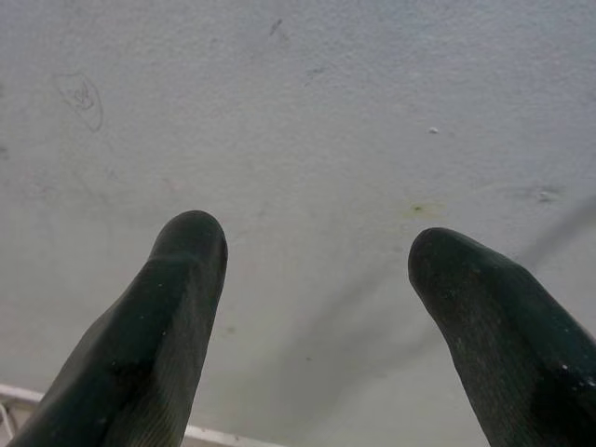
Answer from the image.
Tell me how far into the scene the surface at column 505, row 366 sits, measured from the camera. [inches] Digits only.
2.6
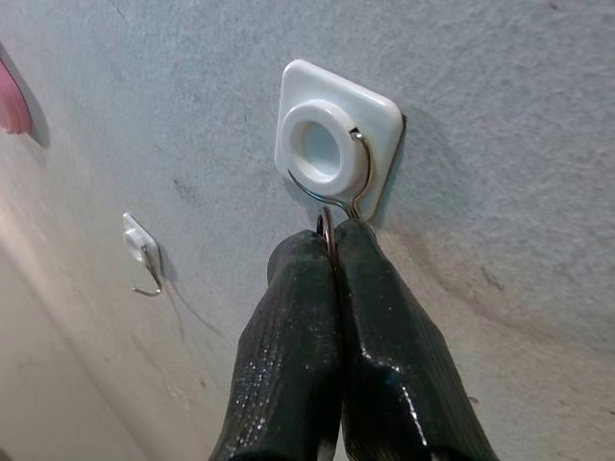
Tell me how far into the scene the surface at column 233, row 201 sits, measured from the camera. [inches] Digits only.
6.9
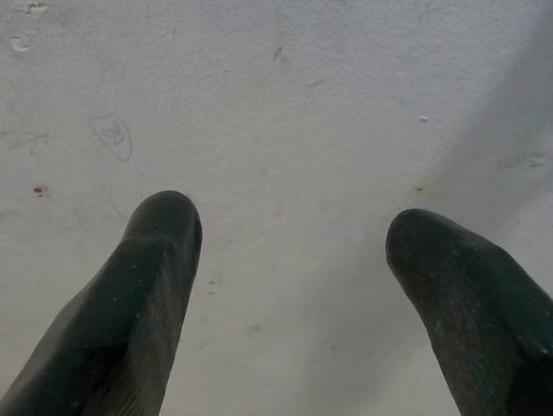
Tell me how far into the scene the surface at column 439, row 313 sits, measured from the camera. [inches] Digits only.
3.2
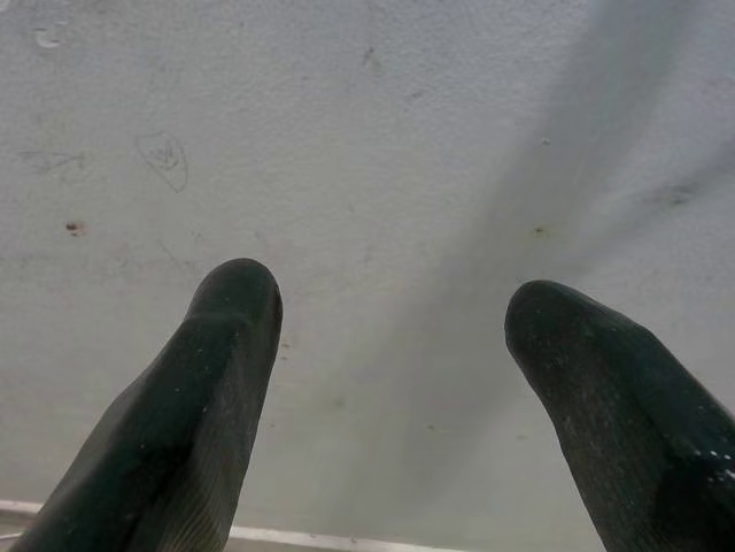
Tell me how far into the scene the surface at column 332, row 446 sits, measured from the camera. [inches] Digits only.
19.6
